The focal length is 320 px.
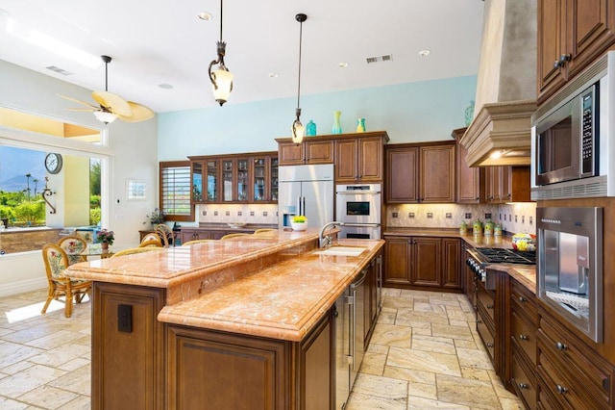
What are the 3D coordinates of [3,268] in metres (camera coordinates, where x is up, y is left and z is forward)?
(-0.97, 4.71, 4.92)

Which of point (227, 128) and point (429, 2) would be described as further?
point (227, 128)

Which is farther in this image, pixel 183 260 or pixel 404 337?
pixel 404 337

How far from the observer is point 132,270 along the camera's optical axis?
155cm

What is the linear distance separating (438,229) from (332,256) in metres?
3.46

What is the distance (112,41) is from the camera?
4.28m

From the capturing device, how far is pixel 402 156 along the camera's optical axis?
5559 mm

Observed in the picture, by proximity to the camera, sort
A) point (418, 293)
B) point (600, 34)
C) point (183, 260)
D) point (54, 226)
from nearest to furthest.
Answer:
point (600, 34) < point (183, 260) < point (418, 293) < point (54, 226)

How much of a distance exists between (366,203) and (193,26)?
11.7 ft

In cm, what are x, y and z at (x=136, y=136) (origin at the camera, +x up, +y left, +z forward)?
(153, 380, 708)

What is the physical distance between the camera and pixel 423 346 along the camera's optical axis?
10.5ft

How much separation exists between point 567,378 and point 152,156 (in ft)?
26.4

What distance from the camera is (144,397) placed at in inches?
59.3

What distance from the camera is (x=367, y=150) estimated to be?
5.40 metres

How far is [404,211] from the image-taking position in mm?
5895

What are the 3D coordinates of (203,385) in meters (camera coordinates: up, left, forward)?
(-0.77, 0.44, 1.35)

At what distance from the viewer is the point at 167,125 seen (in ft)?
24.9

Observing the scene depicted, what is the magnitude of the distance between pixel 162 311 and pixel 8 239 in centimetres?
555

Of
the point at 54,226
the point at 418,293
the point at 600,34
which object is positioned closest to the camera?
the point at 600,34

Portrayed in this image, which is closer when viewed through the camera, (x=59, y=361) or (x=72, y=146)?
(x=59, y=361)

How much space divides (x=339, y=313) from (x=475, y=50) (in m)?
4.50

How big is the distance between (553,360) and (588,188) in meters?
0.96

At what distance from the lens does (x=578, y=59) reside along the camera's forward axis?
1291mm
